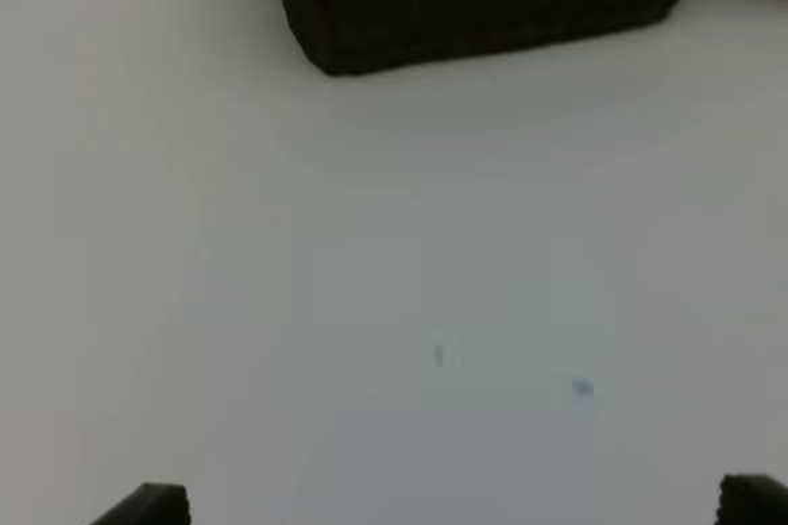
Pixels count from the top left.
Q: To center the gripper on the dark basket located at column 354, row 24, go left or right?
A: left
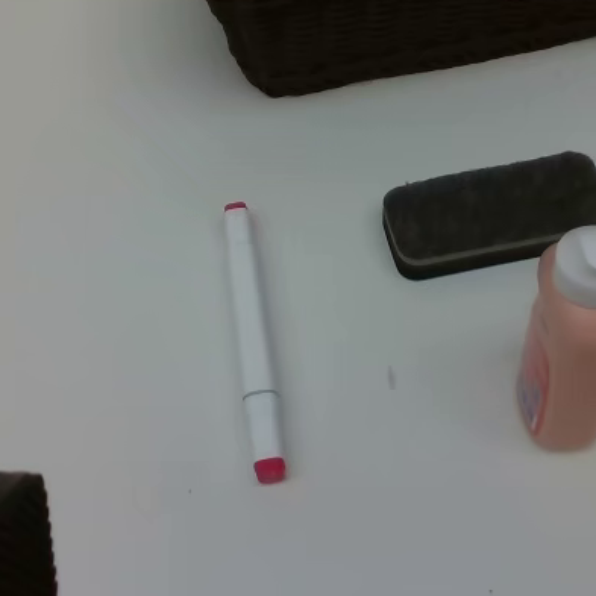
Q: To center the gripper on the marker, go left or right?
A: left
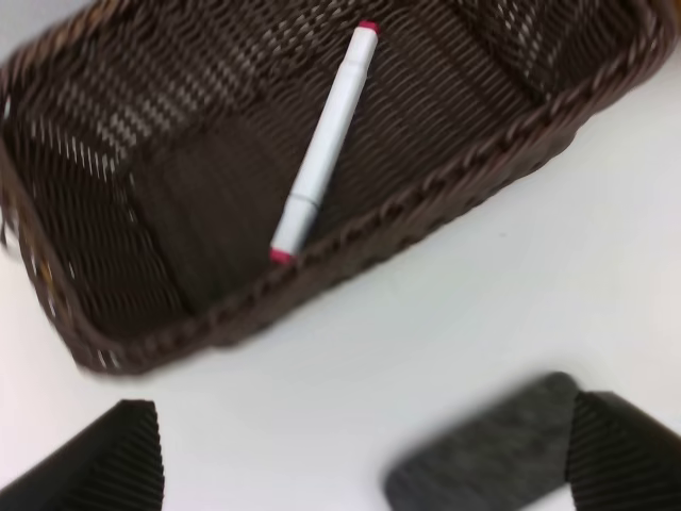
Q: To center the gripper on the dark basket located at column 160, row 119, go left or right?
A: left
